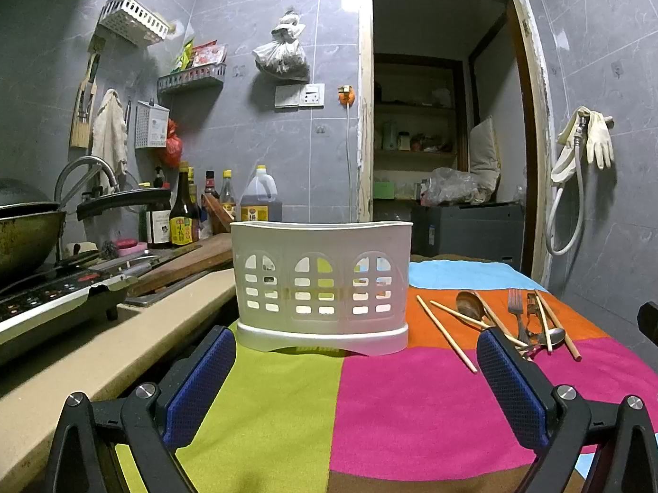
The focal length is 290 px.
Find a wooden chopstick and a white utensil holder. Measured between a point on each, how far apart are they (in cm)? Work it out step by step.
Wooden chopstick: at (569, 341), depth ≈ 25.0 cm
White utensil holder: at (310, 284), depth ≈ 26.4 cm
Offset in the image plane ≈ 29.3 cm
Depth offset = 26.4 - 25.0 = 1.4 cm
Straight-line distance = √(offset in the image plane² + depth offset²) = √(29.3² + 1.4²) = 29.3 cm
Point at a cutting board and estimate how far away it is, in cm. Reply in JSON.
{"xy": [216, 251], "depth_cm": 56.8}
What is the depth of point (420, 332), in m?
0.324
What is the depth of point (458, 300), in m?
0.390
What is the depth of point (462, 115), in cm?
200.5
